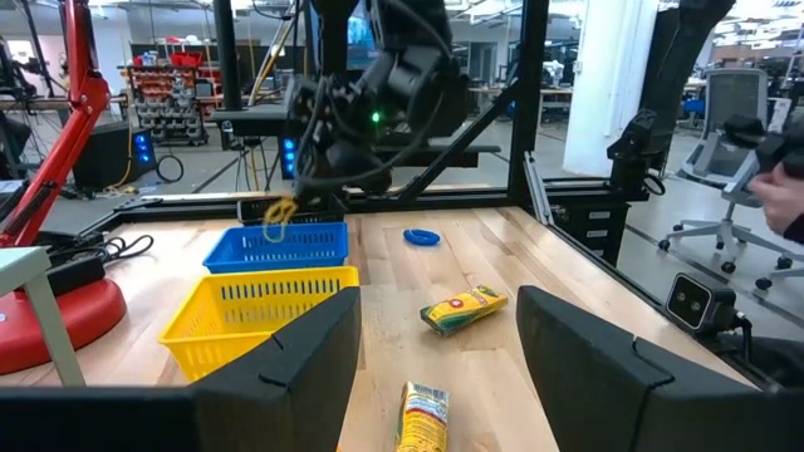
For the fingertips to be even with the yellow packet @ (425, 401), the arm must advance 5.2 in.
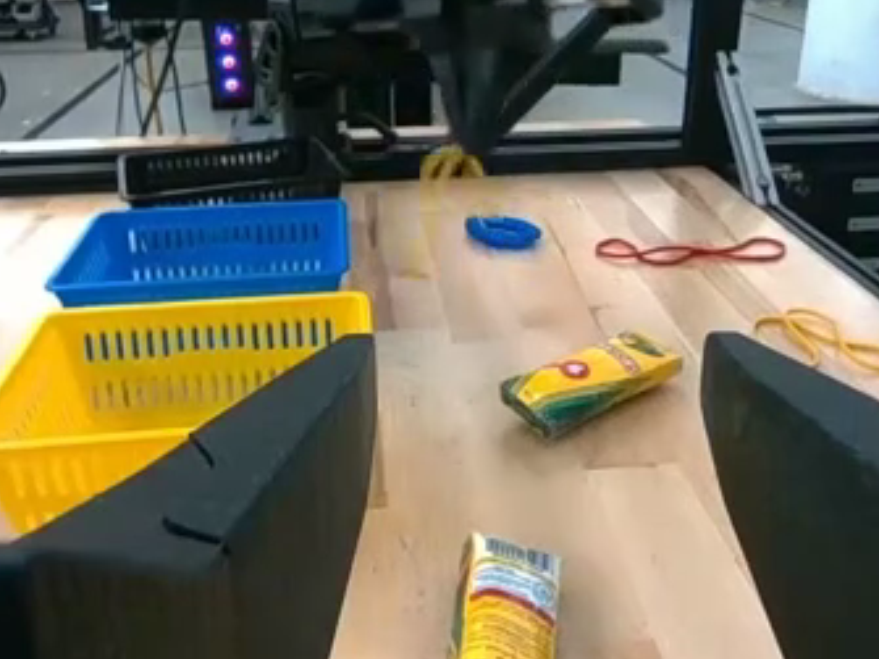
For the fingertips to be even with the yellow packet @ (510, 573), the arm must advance 5.2 in.
